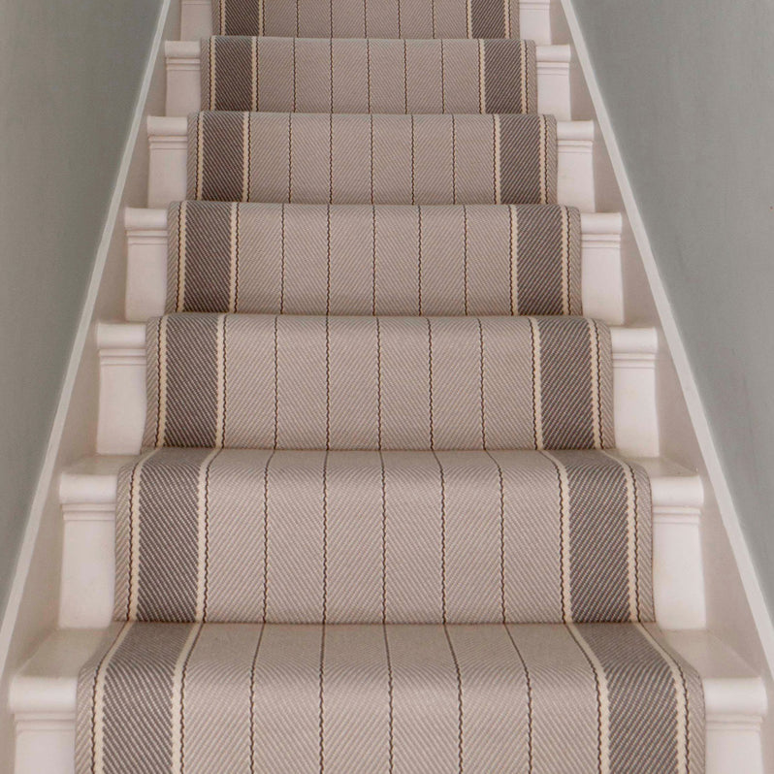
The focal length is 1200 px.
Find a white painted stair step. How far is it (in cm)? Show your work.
Pixel: (98, 543)
Edges: (64, 543), (699, 543)
Size in the image = 699 − 64 = 635 px
Actual size ≈ 81.0 cm
Distance from the camera = focal length × actual size / size in the image = 1200 × 81.0 / 635 = 153.1 cm
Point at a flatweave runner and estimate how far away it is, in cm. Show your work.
Pixel: (383, 538)
Edges: (119, 534), (651, 538)
Size in the image = √((651 − 119)² + (538 − 534)²) = 532 px
Actual size ≈ 66.8 cm
Distance from the camera = focal length × actual size / size in the image = 1200 × 66.8 / 532 = 150.7 cm
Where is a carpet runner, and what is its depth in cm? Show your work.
Pixel: (373, 260)
Edges: (170, 257), (580, 260)
Size in the image = √((580 − 170)² + (260 − 257)²) = 410 px
Actual size ≈ 61.7 cm
Distance from the camera = focal length × actual size / size in the image = 1200 × 61.7 / 410 = 180.6 cm
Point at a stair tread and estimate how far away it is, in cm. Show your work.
Pixel: (79, 647)
Edges: (15, 676), (759, 676)
Size in the image = 759 − 15 = 744 px
Actual size ≈ 86.0 cm
Distance from the camera = focal length × actual size / size in the image = 1200 × 86.0 / 744 = 138.7 cm
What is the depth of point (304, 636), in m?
1.454
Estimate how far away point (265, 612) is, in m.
1.495
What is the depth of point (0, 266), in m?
1.373
